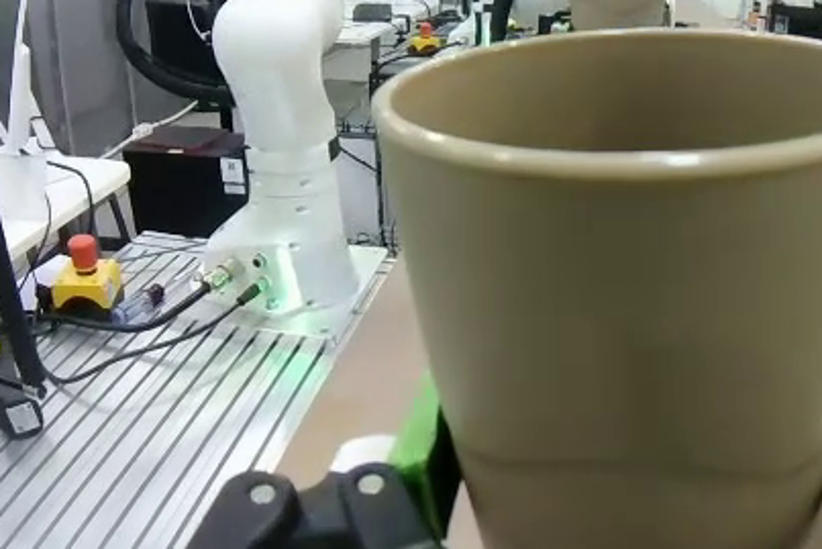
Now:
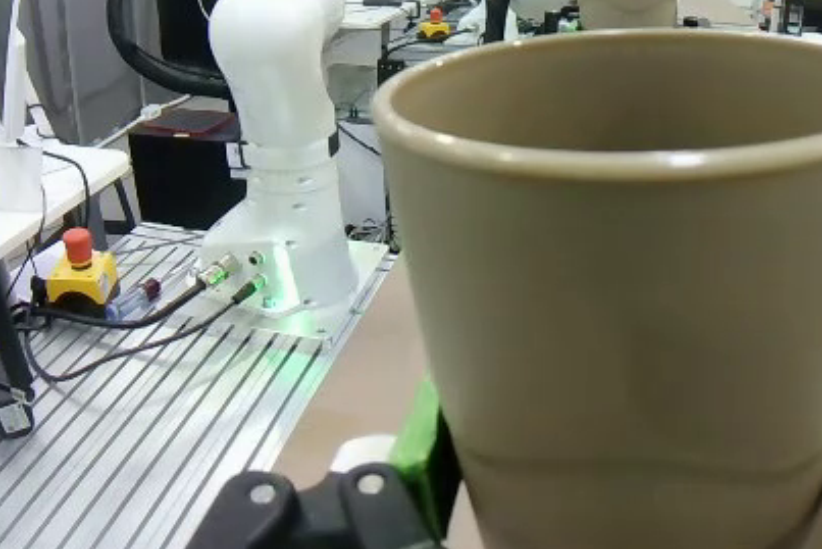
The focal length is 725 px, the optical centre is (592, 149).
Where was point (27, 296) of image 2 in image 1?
[32, 304]
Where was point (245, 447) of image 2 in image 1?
[251, 446]
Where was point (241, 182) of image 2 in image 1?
[237, 194]
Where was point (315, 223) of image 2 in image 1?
[316, 225]
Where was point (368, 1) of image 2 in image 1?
[357, 16]
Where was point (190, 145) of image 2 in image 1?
[185, 161]
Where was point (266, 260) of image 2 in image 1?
[269, 262]
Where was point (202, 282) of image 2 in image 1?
[207, 285]
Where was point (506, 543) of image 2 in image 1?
on the gripper
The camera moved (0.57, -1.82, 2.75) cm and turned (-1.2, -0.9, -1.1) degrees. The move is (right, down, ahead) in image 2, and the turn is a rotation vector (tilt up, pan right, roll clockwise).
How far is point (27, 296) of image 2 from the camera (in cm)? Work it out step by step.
In image 1: (32, 304)
Lens distortion: too large to triangulate
Estimated depth ~ 74.4 cm
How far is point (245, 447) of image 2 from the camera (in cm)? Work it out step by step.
In image 1: (251, 446)
Lens distortion: too large to triangulate
Estimated depth ~ 59.3 cm
